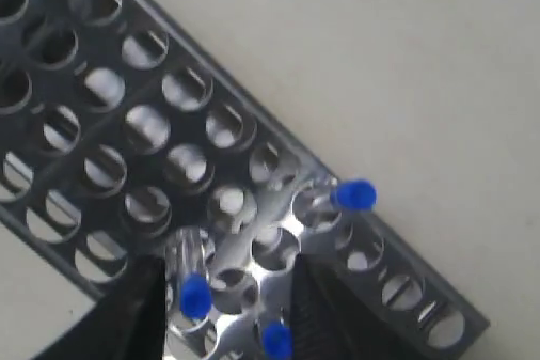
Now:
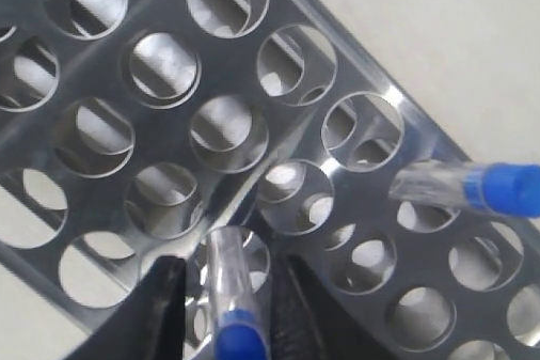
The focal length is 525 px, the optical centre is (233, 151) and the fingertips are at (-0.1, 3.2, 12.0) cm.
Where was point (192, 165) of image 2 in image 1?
[165, 188]
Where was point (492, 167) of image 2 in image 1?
[342, 182]
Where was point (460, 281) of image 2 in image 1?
[348, 266]
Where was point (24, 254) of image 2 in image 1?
[52, 246]
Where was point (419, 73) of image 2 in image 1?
[331, 133]
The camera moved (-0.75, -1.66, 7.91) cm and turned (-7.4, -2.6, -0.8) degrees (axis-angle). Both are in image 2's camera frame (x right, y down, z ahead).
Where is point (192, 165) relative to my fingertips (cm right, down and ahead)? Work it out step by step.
In image 1: (165, 188)
Lens distortion: small
Without the rotation = (165, 188) rotated by (7.4, 2.6, 0.8) degrees = (189, 119)
Disparity in y = 119 − 165 = -46 px
Pixels from centre = 119 − 151 = -32 px
Depth = (focal length × move down − pixels from centre × move ahead) ÷ disparity = (525 × (-1.66) − (-32) × 7.91) ÷ (-46) = (-871.5 − (-253.12)) ÷ (-46) = -618.38 ÷ (-46) = 13.4 cm
Right of the camera = (x − centre x) × depth ÷ focal length = (192 − 233) × 13.4 ÷ 525 = -1.0 cm
Down from the camera = (y − centre y) × depth ÷ focal length = (165 − 151) × 13.4 ÷ 525 = 0.4 cm
From the fingertips = (right, down, depth) − fingertips = (-1.0, 0.4, 13.4) − (-0.1, 3.2, 12.0) = (-0.9, -2.8, 1.4) cm
Between the fingers? no
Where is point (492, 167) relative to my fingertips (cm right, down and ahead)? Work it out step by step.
In image 1: (342, 182)
Lens distortion: small
Without the rotation = (342, 182) rotated by (7.4, 2.6, 0.8) degrees = (367, 116)
Disparity in x = 367 − 492 = -125 px
Pixels from centre = 367 − 233 = 134 px
Depth = (focal length × move right − pixels from centre × move ahead) ÷ disparity = (525 × (-0.75) − 134 × 7.91) ÷ (-125) = (-393.75 − 1059.94) ÷ (-125) = -1453.69 ÷ (-125) = 11.6 cm
Right of the camera = (x − centre x) × depth ÷ focal length = (492 − 233) × 11.6 ÷ 525 = 5.7 cm
Down from the camera = (y − centre y) × depth ÷ focal length = (167 − 151) × 11.6 ÷ 525 = 0.4 cm
From the fingertips = (right, down, depth) − fingertips = (5.7, 0.4, 11.6) − (-0.1, 3.2, 12.0) = (5.8, -2.8, -0.4) cm
Between the fingers? no
